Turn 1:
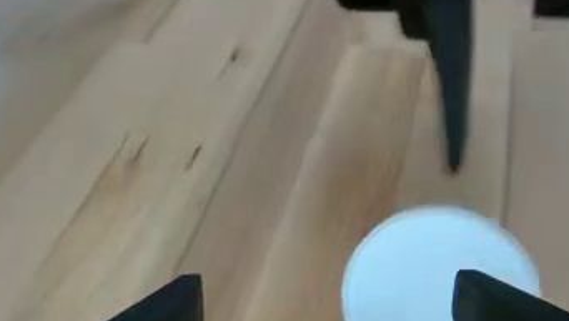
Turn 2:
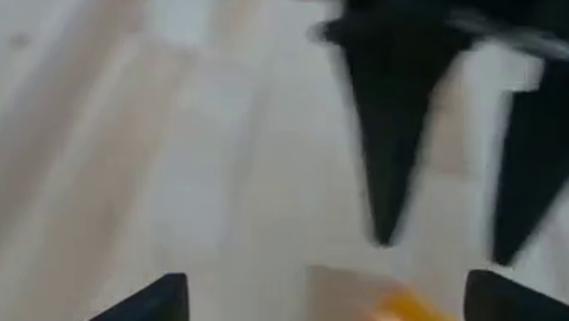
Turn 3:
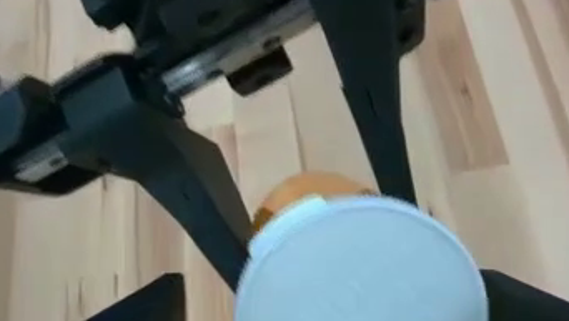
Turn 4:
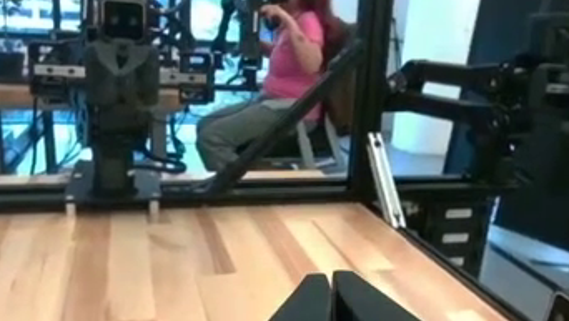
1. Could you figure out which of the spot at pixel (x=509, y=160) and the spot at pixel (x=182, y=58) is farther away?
The spot at pixel (x=509, y=160).
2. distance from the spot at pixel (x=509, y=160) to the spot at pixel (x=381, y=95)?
10.2 in.
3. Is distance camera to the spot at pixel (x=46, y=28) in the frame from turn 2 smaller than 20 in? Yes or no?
Yes.
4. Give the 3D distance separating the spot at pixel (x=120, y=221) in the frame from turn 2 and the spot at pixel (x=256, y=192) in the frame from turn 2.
2.7 in.
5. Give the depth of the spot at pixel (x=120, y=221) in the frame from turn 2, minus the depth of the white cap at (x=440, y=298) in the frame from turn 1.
5.0 in.
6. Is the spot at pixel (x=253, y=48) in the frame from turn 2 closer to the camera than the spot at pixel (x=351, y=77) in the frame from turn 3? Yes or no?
No.
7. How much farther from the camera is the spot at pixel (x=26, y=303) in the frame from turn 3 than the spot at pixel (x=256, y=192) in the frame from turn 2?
3.6 in.
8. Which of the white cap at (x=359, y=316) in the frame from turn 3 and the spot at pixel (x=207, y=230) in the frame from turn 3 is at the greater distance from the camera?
The spot at pixel (x=207, y=230) in the frame from turn 3.
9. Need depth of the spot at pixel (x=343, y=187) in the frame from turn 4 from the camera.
33.0 in.
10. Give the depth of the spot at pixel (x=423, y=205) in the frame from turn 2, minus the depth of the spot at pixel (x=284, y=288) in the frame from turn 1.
3.4 in.
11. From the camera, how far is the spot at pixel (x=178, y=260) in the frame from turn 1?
8.4 in.
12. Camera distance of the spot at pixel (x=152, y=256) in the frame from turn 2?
9.5 in.
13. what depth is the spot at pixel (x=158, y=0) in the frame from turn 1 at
13.7 in.
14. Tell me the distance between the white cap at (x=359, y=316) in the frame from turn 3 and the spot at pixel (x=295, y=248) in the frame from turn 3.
0.6 in.
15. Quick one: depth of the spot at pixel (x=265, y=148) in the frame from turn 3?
15.2 in.
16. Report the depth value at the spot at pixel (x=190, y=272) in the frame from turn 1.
8.2 in.
